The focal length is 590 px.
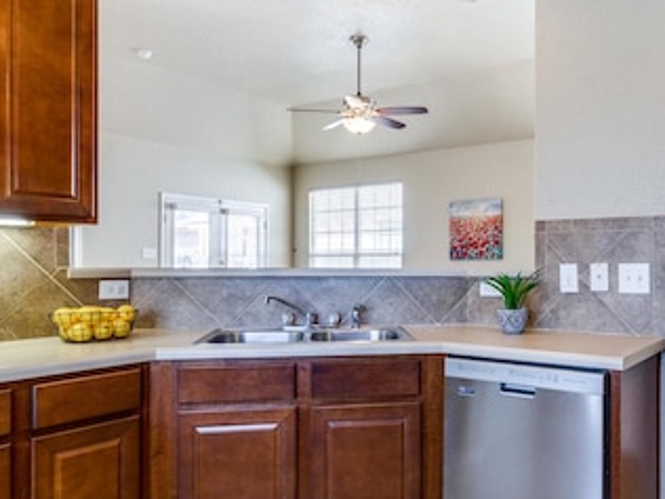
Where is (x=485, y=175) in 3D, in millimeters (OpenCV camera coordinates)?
(1735, -824, 6439)

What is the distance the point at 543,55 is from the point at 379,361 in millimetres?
1499

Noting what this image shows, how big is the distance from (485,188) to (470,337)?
4.47 meters

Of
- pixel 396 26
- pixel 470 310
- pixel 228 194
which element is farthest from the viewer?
pixel 228 194

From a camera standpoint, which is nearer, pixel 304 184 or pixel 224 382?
pixel 224 382

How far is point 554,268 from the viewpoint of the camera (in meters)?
2.41

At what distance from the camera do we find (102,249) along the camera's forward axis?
6455 millimetres

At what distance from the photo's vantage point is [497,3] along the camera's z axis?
3.90 m

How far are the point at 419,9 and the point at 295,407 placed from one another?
303 centimetres

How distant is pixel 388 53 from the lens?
5008 mm

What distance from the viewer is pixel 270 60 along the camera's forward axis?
5379 mm

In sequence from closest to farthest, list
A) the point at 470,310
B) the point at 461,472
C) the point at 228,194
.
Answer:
the point at 461,472
the point at 470,310
the point at 228,194

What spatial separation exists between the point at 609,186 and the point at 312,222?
5.86 m

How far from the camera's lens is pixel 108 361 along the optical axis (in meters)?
2.10

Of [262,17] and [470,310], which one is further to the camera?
[262,17]

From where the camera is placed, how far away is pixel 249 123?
6.99 m

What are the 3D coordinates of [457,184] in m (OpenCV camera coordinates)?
(1.47, -0.75, 6.66)

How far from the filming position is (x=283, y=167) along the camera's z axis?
26.3 ft

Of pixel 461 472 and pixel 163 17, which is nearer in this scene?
pixel 461 472

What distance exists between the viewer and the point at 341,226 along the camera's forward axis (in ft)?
25.4

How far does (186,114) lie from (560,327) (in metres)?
5.04

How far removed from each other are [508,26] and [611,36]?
7.19 feet

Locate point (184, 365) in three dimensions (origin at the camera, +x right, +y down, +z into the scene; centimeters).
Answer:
(-50, 41, 220)
